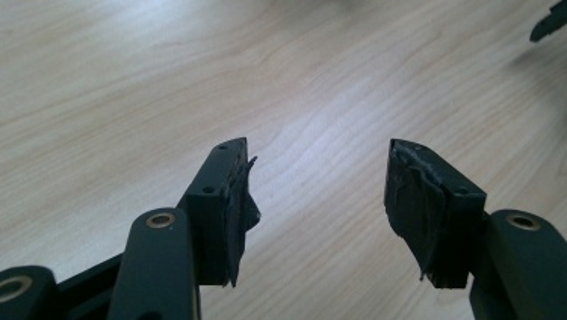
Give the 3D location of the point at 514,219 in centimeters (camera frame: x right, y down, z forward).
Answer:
(5.0, 1.3, 7.0)

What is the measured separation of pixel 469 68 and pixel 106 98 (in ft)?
0.83

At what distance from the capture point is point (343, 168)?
197mm

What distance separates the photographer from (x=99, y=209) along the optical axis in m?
0.17

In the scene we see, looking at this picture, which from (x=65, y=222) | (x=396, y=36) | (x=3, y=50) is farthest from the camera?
(x=396, y=36)

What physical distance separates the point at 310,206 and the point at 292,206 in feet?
0.03

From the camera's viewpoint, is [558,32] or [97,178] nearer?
[97,178]

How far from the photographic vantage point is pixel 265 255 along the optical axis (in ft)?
0.56

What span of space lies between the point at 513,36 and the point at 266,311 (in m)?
0.28

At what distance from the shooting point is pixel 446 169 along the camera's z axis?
3.21 inches

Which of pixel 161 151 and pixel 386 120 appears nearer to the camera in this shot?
pixel 161 151

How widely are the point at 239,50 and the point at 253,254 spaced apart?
0.13 m

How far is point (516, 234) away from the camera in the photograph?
6.5 cm

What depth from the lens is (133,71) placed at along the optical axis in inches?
8.03

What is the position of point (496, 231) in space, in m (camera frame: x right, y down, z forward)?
(0.044, 0.015, 0.066)

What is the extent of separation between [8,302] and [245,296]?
12.2 centimetres

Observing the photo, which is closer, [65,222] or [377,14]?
[65,222]

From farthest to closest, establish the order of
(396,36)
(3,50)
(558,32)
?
(558,32), (396,36), (3,50)

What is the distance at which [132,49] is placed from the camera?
21.0 cm

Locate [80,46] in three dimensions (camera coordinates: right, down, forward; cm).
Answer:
(-12.9, -7.3, 20.6)

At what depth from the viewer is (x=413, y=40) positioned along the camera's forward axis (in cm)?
24.7

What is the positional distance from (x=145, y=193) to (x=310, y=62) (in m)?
0.14

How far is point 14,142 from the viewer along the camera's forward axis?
177 mm
